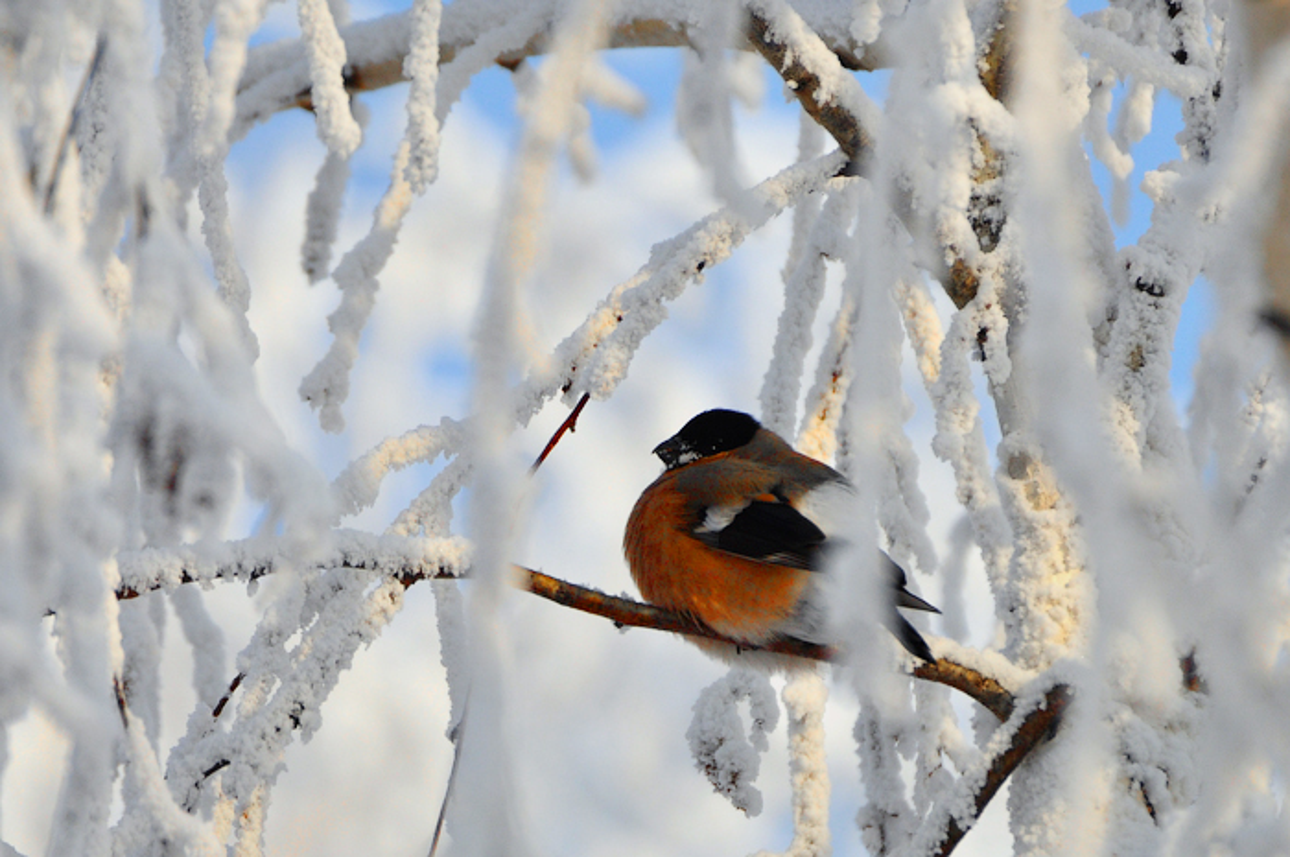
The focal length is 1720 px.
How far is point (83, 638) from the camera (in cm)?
39.7
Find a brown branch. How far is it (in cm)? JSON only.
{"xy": [603, 609], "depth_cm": 57.9}
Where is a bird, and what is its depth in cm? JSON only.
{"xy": [745, 535], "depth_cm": 75.7}
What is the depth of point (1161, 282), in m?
0.60
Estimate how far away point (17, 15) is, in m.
0.40
